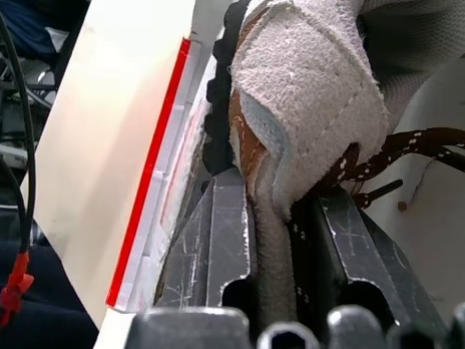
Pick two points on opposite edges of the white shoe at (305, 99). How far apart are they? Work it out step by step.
Actual span: about 3.3 cm
Opposite edges: (235, 55), (380, 148)
Span in the image = sqrt((380 - 235)^2 + (148 - 55)^2) = 172 px
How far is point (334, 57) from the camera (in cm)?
6.9
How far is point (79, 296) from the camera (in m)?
0.362
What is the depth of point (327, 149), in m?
0.071
